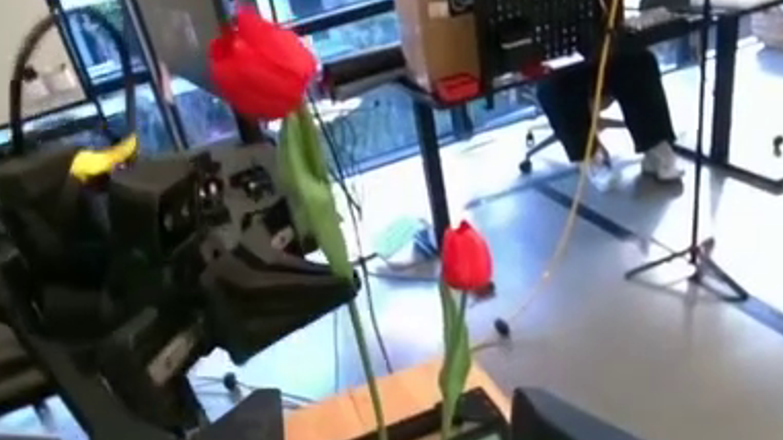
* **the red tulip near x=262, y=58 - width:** 4.4 cm
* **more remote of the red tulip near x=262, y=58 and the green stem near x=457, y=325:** the green stem
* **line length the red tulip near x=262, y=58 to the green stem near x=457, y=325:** 24.8 cm
